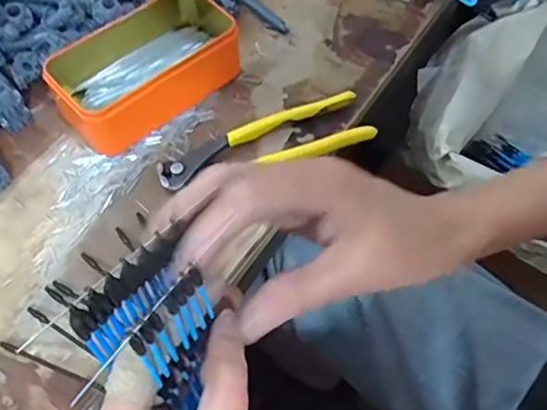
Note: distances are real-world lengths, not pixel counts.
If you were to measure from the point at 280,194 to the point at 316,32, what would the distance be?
291 millimetres

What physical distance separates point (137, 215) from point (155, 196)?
0.021m

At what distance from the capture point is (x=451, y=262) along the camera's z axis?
0.917 feet

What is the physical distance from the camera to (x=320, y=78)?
464 mm

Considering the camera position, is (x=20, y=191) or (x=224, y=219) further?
(x=20, y=191)

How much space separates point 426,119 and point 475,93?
5.8 cm

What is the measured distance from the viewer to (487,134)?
861mm

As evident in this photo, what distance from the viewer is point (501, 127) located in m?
0.838

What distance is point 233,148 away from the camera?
1.403ft

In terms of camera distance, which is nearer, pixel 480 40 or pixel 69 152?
pixel 69 152

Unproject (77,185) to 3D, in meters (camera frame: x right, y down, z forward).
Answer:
(-0.147, -0.014, 0.416)

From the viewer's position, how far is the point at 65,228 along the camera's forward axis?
0.398 m

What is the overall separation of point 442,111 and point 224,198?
33.7 cm

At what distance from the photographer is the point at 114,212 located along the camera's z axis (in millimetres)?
408

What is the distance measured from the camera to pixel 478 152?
0.853 metres

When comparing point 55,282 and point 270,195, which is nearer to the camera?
point 270,195

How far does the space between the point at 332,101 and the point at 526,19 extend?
0.258 meters

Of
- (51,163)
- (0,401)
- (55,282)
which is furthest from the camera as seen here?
(51,163)

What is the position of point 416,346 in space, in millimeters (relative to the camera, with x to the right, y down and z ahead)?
(115, 114, 446)

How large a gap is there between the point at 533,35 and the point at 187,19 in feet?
1.143

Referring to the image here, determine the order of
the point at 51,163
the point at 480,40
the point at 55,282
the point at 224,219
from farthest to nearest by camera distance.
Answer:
the point at 480,40
the point at 51,163
the point at 55,282
the point at 224,219

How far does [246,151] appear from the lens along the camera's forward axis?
16.99 inches

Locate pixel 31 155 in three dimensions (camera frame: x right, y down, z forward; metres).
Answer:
(-0.187, -0.038, 0.428)
